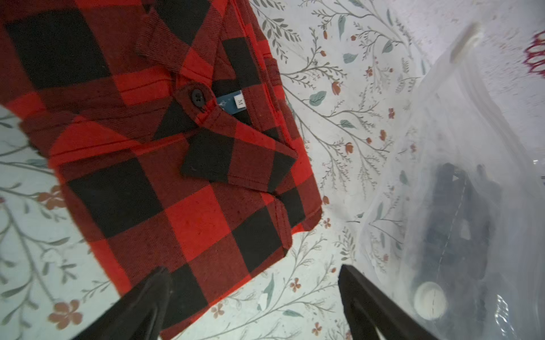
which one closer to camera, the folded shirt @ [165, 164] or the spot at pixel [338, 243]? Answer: folded shirt @ [165, 164]
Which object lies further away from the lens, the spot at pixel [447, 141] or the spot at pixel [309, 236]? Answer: spot at pixel [447, 141]
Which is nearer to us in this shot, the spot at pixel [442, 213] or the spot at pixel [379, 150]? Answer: spot at pixel [379, 150]
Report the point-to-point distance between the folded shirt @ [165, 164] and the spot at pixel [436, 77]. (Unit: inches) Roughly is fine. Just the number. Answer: 17
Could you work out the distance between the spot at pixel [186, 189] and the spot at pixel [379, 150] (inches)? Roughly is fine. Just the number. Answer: 10
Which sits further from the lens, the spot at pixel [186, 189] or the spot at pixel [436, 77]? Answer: spot at pixel [436, 77]
